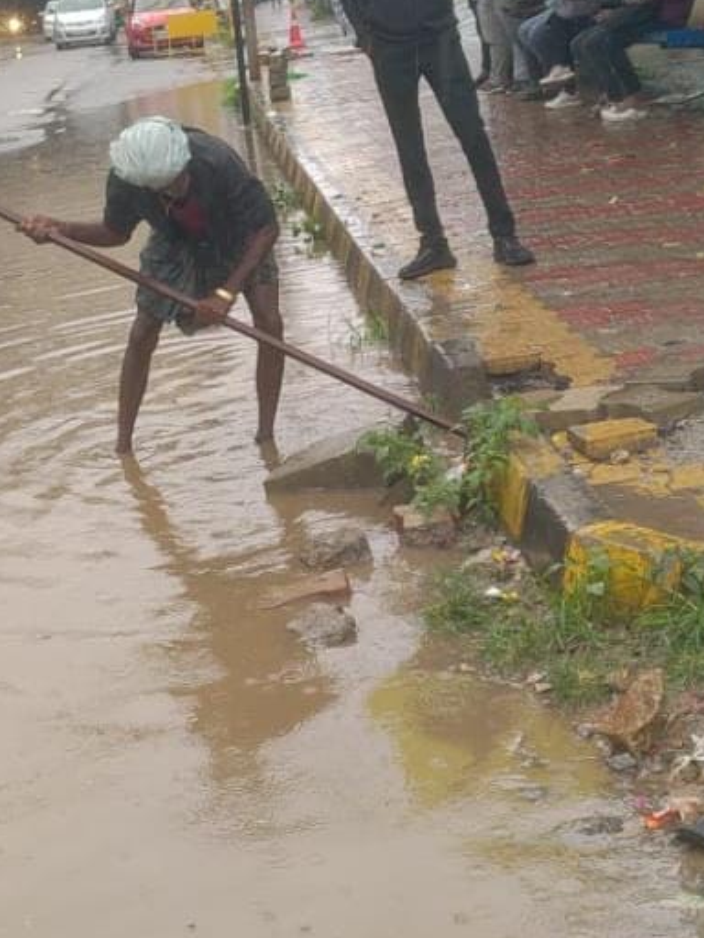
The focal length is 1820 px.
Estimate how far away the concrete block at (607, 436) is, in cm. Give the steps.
Edge pixels: (571, 447), (658, 429)
Physical span ≈ 23.8 cm
Span in the image = sqrt((658 - 571)^2 + (447 - 429)^2) = 89 px
Depth = focal length * physical span / span in the image = 1820 * 23.8 / 89 = 486.7 cm
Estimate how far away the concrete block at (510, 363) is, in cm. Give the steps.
Edge pixels: (484, 368), (544, 360)
Physical span ≈ 19.2 cm
Span in the image = sqrt((544 - 484)^2 + (368 - 360)^2) = 61 px
Depth = focal length * physical span / span in the image = 1820 * 19.2 / 61 = 572.9 cm
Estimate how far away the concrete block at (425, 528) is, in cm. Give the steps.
Edge pixels: (393, 520), (458, 532)
Physical span ≈ 18.4 cm
Span in the image = sqrt((458 - 393)^2 + (532 - 520)^2) = 66 px
Depth = focal length * physical span / span in the image = 1820 * 18.4 / 66 = 507.4 cm
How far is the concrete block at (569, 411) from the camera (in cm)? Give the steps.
Edge pixels: (535, 413), (612, 390)
Physical span ≈ 22.5 cm
Span in the image = sqrt((612 - 535)^2 + (413 - 390)^2) = 80 px
Depth = focal length * physical span / span in the image = 1820 * 22.5 / 80 = 511.9 cm
